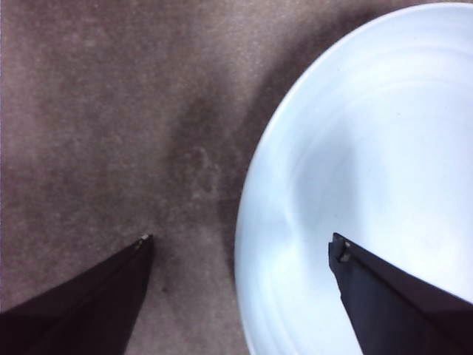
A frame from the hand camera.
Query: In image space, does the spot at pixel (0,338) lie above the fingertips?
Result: no
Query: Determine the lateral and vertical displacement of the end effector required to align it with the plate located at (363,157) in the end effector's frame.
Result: 5.7 cm right; 2.6 cm up
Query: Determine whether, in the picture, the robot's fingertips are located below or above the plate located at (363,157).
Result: below
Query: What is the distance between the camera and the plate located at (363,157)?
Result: ~15.6 cm
